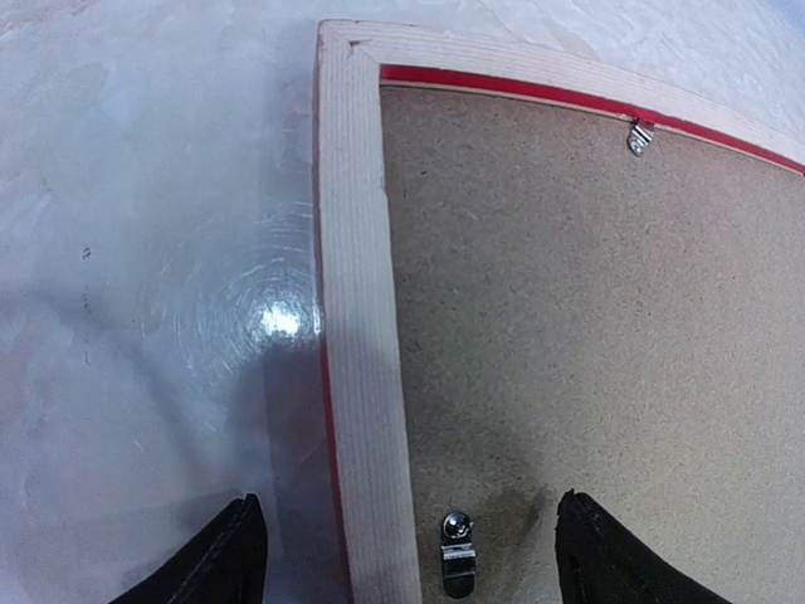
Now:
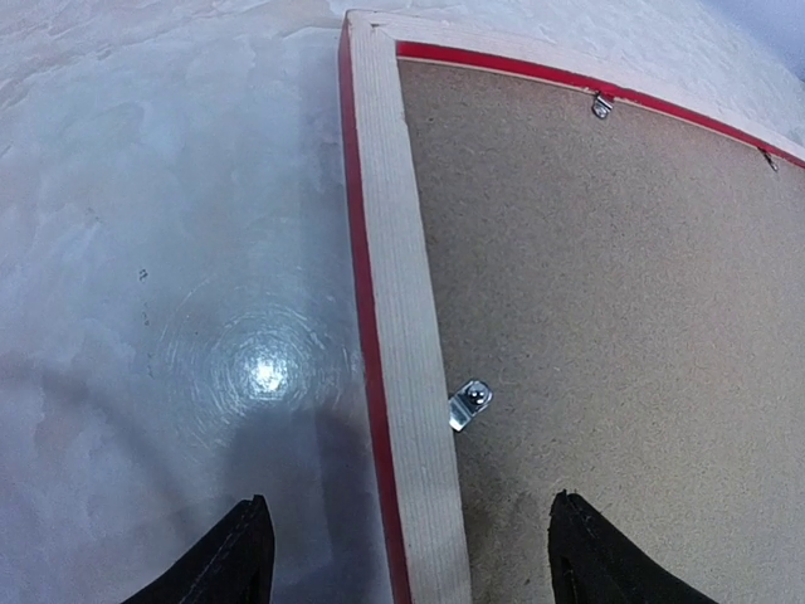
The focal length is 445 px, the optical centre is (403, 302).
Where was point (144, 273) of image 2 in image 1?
[87, 252]
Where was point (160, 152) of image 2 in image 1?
[118, 119]
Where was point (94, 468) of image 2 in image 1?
[32, 450]
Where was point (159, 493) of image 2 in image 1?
[90, 483]
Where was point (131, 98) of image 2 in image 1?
[98, 58]
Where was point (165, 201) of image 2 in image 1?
[117, 174]
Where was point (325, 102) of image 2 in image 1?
[302, 67]
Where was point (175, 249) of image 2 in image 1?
[121, 227]
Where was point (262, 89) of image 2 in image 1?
[235, 51]
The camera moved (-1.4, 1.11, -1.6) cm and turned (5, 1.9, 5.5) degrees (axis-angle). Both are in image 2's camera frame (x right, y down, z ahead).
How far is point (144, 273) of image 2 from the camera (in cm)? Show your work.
In image 1: (87, 252)
Lens distortion: too large to triangulate
Depth by eye ≈ 11.0 cm
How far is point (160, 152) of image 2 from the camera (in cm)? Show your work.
In image 1: (118, 119)
Lens distortion: too large to triangulate
Depth by eye ≈ 12.0 cm
